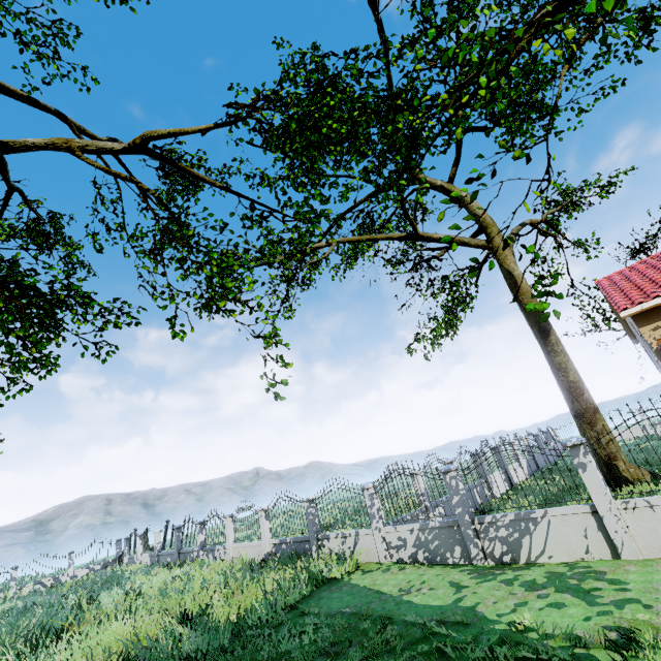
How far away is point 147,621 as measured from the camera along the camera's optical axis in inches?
373

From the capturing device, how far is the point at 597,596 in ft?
18.1

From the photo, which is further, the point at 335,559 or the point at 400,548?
the point at 335,559

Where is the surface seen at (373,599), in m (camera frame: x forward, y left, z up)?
(7.77, -1.01, -6.32)

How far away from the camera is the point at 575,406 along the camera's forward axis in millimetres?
14328

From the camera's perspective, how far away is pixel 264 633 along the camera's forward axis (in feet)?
24.1

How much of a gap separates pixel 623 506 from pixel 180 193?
23430mm

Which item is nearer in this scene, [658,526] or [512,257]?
[658,526]

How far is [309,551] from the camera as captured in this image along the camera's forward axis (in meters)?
12.9

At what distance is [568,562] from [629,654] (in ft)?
12.8

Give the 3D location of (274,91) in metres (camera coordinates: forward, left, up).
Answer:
(9.48, 1.62, 6.86)

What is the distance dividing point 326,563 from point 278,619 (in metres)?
2.60

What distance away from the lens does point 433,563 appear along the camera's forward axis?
9.54 m

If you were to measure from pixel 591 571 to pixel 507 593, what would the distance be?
171cm

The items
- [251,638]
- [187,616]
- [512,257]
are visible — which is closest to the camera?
[251,638]

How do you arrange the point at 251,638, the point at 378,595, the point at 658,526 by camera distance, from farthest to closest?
the point at 378,595
the point at 251,638
the point at 658,526

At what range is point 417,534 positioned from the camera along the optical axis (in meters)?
9.98

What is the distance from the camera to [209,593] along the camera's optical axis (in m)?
11.0

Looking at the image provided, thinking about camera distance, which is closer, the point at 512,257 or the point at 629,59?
the point at 629,59

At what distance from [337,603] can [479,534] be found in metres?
4.07

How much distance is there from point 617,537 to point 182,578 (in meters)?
15.7

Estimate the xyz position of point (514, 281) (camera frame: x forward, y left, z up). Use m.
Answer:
(16.25, -9.06, 2.41)

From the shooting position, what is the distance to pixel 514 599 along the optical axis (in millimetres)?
6102
